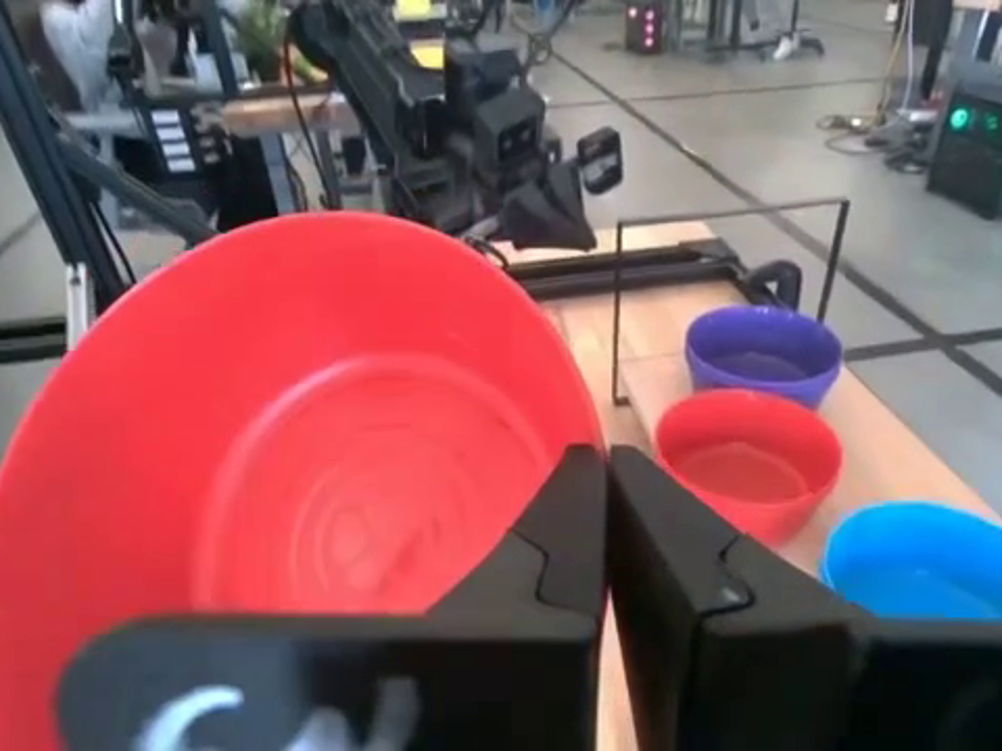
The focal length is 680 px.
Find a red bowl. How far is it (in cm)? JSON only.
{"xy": [746, 447], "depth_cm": 51.6}
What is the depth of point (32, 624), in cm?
12.3
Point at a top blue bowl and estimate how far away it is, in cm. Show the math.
Pixel: (760, 347)
Endpoints: (688, 340), (840, 365)
Size in the image = sqrt((840 - 688)^2 + (365 - 340)^2) = 154 px
True size ≈ 12.3 cm
Depth = focal length * true size / size in the image = 680 * 12.3 / 154 = 54.3 cm
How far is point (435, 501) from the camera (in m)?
0.15
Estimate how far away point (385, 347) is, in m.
0.15
